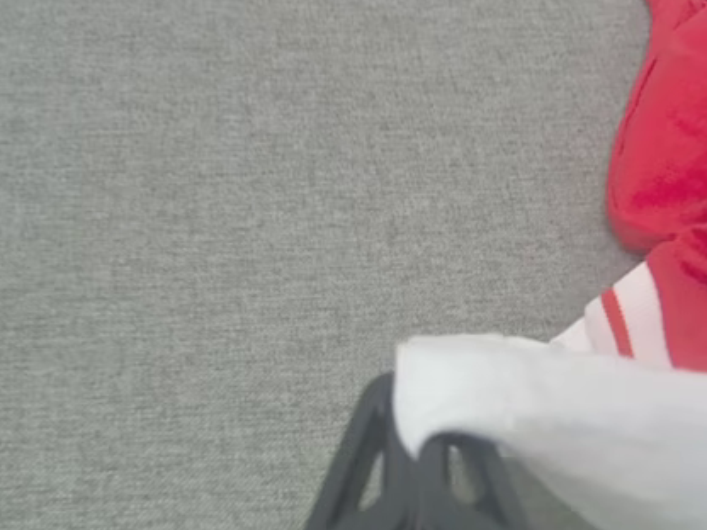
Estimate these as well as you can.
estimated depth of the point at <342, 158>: 24cm
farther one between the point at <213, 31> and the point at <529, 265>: The point at <213, 31>
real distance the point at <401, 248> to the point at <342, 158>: 4cm
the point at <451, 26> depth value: 28cm
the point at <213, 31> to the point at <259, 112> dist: 4cm
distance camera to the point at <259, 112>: 25cm
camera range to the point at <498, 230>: 23cm
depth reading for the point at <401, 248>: 23cm
